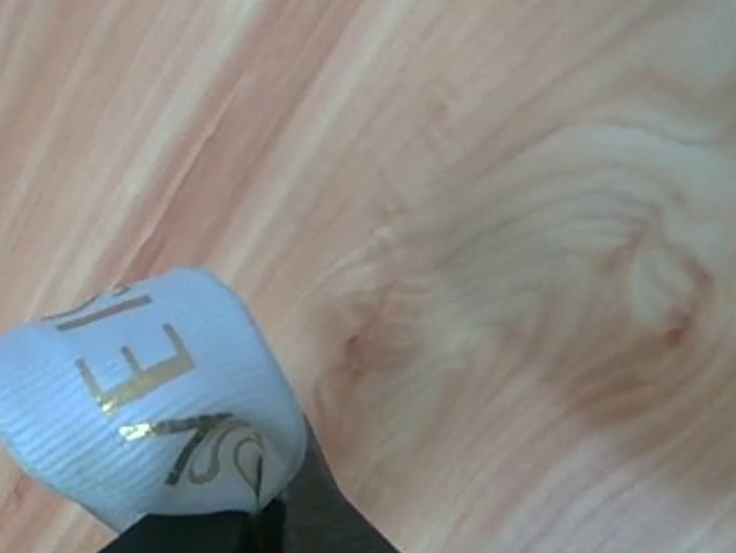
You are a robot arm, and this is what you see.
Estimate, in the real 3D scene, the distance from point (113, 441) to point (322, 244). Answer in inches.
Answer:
approx 4.2 inches
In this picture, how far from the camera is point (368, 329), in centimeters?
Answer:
Roughly 20.0 centimeters from the viewpoint.
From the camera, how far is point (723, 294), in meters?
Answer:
0.167 meters, roughly.
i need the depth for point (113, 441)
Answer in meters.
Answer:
Roughly 0.099 meters.
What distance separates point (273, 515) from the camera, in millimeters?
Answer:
About 100 millimeters from the camera.
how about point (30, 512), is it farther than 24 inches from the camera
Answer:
No.
